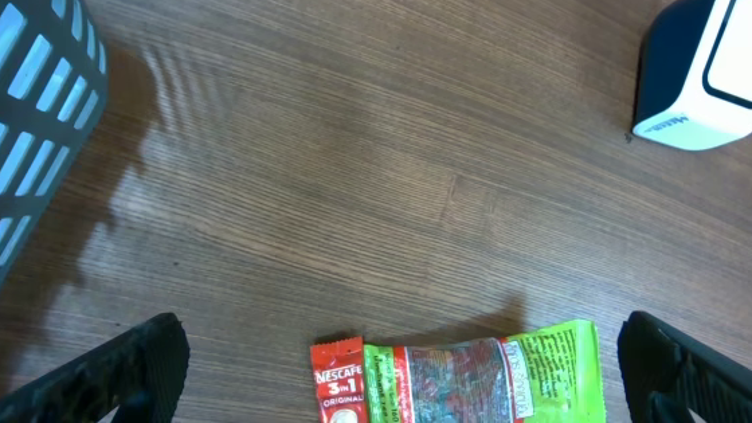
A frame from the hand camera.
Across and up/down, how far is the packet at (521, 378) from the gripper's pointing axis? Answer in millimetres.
Go 77 millimetres right and 170 millimetres down.
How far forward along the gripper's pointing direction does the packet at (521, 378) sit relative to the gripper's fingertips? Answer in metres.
Approximately 0.130 metres.
